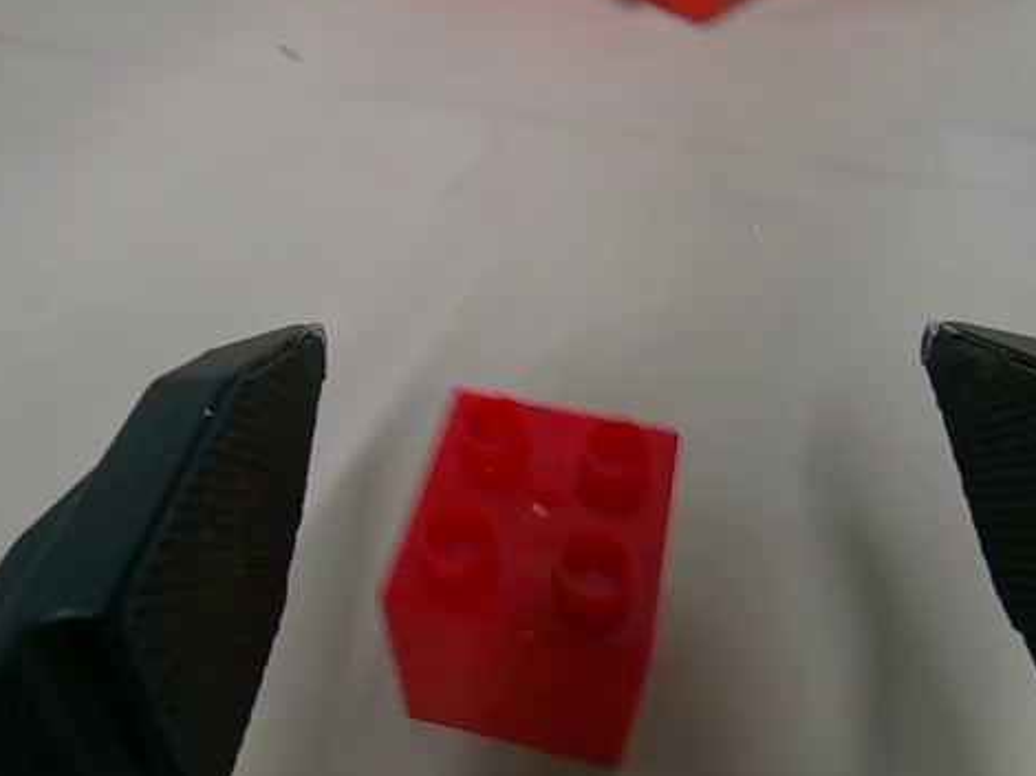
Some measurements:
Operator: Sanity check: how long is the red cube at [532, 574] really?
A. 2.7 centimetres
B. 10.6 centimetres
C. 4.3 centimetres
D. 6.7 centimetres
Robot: C
